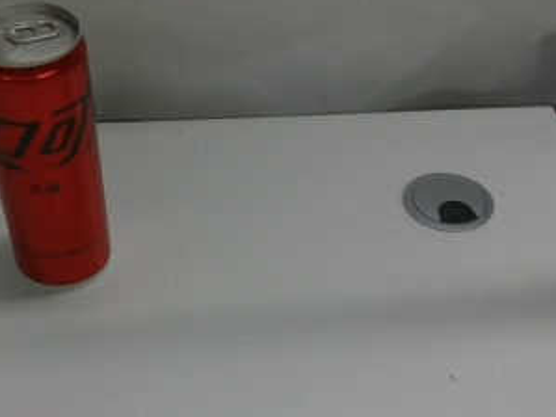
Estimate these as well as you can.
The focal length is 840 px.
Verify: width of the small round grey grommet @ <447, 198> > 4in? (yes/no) No
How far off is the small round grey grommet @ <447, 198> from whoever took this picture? 21.4in
